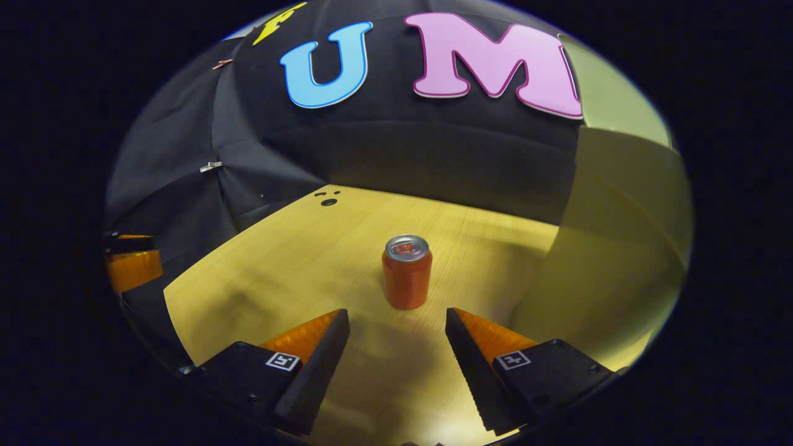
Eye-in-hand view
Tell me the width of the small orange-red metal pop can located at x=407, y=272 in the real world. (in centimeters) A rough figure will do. Around 6 cm across.
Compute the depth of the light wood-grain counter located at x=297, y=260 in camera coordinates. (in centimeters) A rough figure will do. That's 39 cm.
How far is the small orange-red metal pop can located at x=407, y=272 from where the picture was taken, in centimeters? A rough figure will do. Approximately 23 cm.
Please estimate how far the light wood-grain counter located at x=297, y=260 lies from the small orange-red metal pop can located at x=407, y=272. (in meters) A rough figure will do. Roughly 0.27 m.
